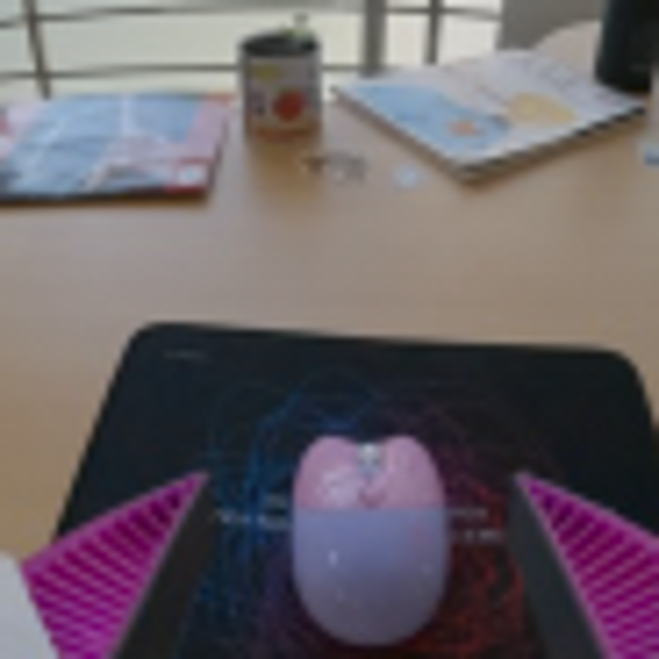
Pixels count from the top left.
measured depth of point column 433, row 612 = 10 in
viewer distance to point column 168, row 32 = 70 in
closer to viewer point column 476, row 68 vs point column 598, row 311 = point column 598, row 311
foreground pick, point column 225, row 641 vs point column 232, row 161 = point column 225, row 641
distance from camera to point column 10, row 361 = 14 in
